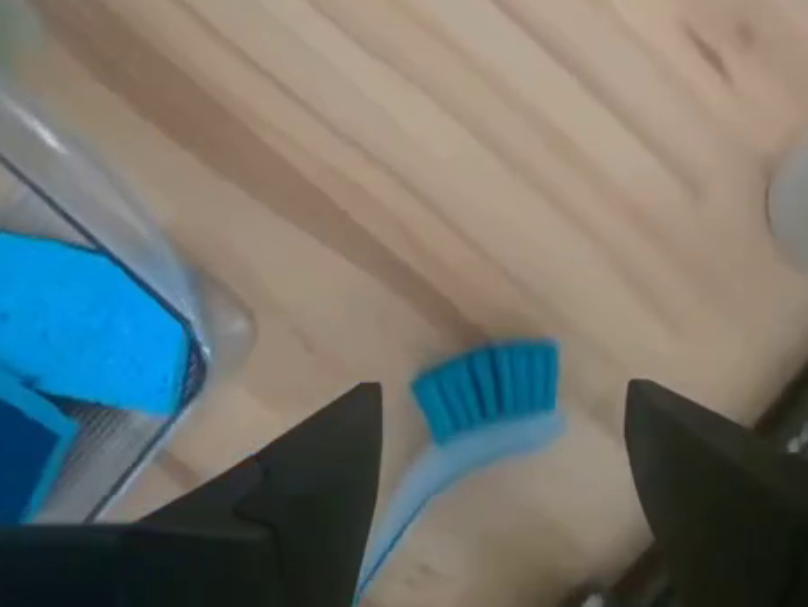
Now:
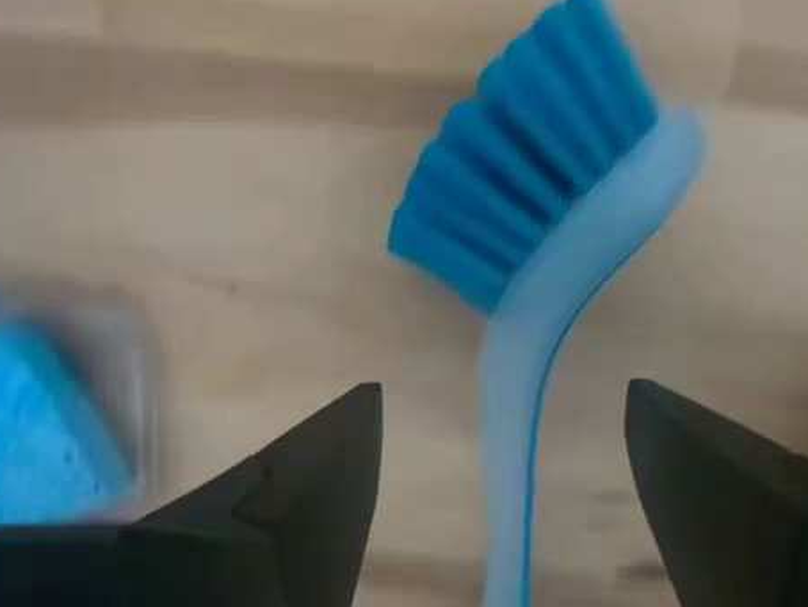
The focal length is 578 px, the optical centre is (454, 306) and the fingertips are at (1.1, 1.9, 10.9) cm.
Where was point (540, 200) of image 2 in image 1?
[488, 407]
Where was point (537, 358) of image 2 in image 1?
[444, 477]
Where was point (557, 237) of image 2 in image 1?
[486, 427]
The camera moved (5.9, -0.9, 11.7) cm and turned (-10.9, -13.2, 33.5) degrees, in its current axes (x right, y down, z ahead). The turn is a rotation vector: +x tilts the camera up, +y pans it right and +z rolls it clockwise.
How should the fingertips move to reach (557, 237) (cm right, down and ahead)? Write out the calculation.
Match in image 1: (486, 427)
Lens distortion: small
Without the rotation = (486, 427) rotated by (10.9, 13.2, -33.5) degrees = (648, 246)
Disparity in x = 648 − 557 = 91 px
Pixels from centre = 648 − 454 = 194 px
Depth = (focal length × move right − pixels from centre × move ahead) / disparity = (578 × 5.9 − 194 × 11.7) / 91 = (3410.2 − 2269.8) / 91 = 1140.4 / 91 = 12.5 cm
Right of the camera = (x − centre x) × depth / focal length = (557 − 454) × 12.5 / 578 = 2.2 cm
Down from the camera = (y − centre y) × depth / focal length = (237 − 306) × 12.5 / 578 = -1.5 cm
From the fingertips = (right, down, depth) − fingertips = (2.2, -1.5, 12.5) − (1.1, 1.9, 10.9) = (1.1, -3.4, 1.6) cm
Between the fingers? no
